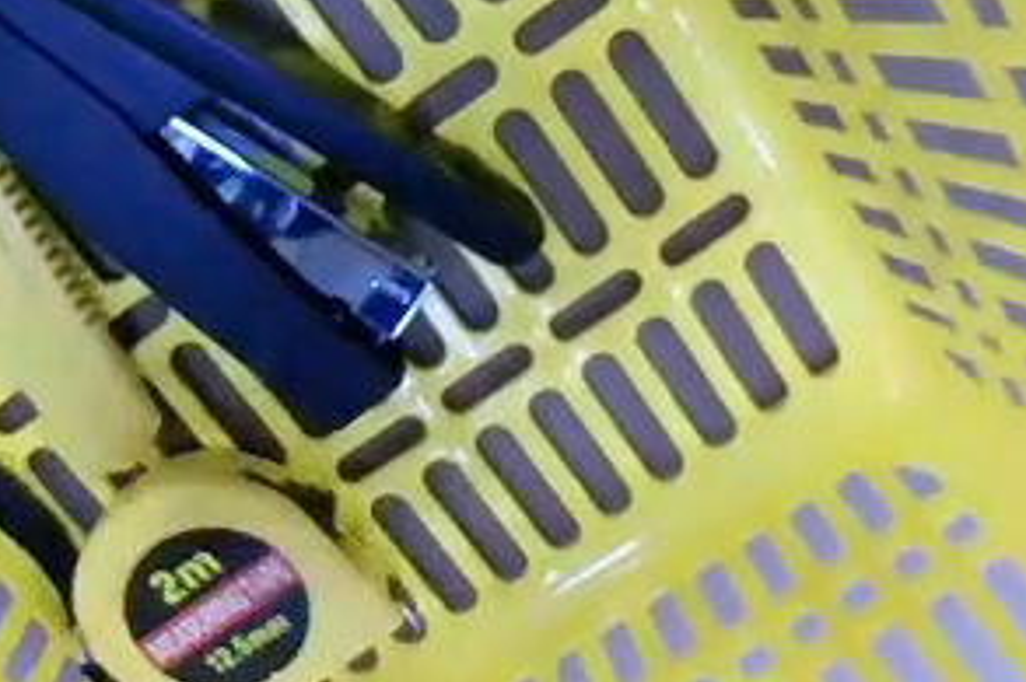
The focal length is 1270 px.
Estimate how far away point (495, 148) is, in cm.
25.1
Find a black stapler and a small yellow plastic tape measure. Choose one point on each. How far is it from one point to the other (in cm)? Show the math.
Black stapler: at (187, 145), depth: about 23.6 cm
Small yellow plastic tape measure: at (218, 603), depth: about 26.0 cm
Gap across the image: about 9.1 cm
Depth gap = 26.0 - 23.6 = 2.4 cm
Total distance = sqrt(gap across the image^2 + depth gap^2) = sqrt(9.1^2 + 2.4^2) = 9.4 cm
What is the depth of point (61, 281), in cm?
25.9
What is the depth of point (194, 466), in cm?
26.6
